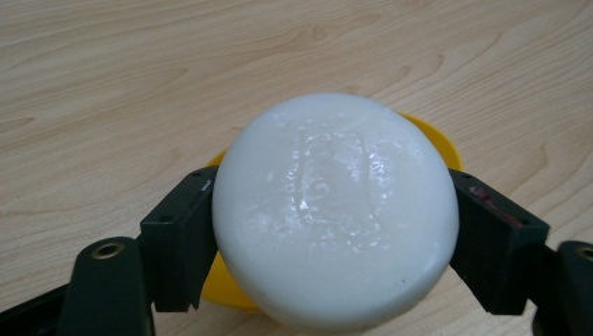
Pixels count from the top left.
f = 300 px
Is pixel <105, 262> nearer the camera than pixel <537, 149>, or is it the reverse?
pixel <105, 262>
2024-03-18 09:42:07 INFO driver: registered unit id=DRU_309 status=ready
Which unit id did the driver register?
DRU_309
The white ball seen at <334, 210> is how far from the camera? A rough figure will do. Say it as you would aloud.
seven centimetres
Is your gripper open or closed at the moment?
Closed on an object
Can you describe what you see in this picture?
A glossy, rounded white object is held between two black gripper fingers, with something yellow behind it on a light wood-grain surface.
